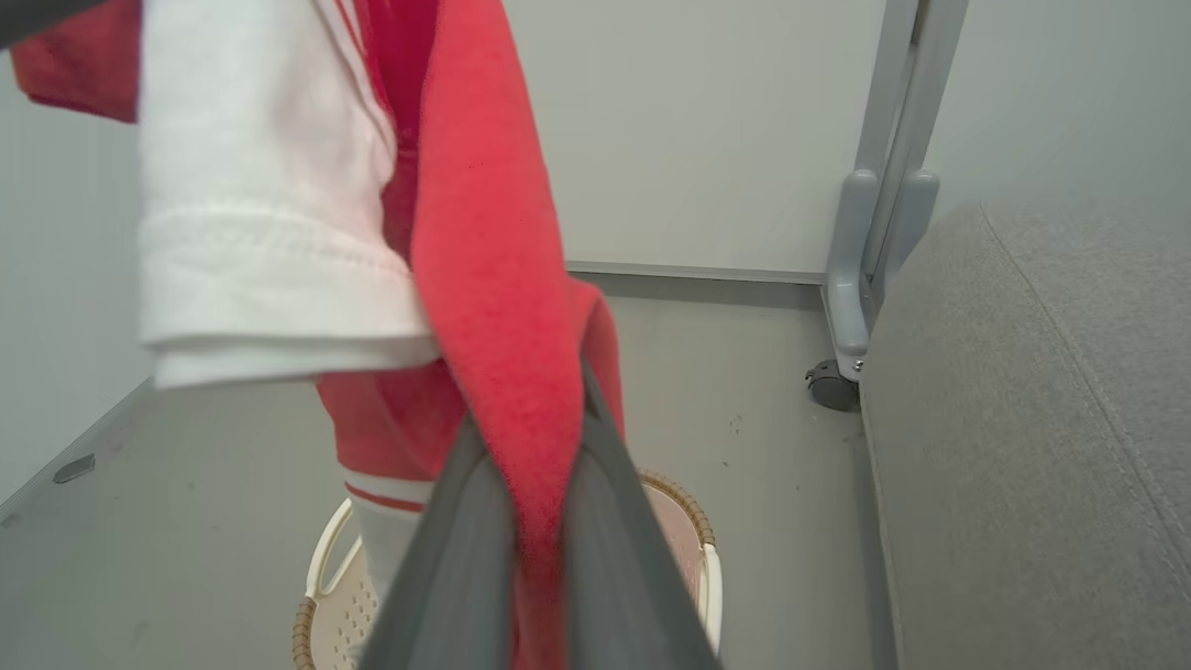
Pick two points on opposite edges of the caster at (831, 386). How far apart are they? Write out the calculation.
Real span ~ 6.7 cm
Edges: (813, 368), (852, 409)
Apparent span = sqrt((852 - 813)**2 + (409 - 368)**2) = 57 px
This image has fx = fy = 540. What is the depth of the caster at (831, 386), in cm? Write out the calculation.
Distance from the camera = focal length * real span / apparent span = 540 * 6.7 / 57 = 63.5 cm
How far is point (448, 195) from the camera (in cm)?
9.3
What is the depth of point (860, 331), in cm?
66.9
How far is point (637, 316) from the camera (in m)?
0.871
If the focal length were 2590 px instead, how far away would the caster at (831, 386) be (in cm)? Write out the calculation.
Distance from the camera = focal length * real span / apparent span = 2590 * 6.7 / 57 = 304.4 cm
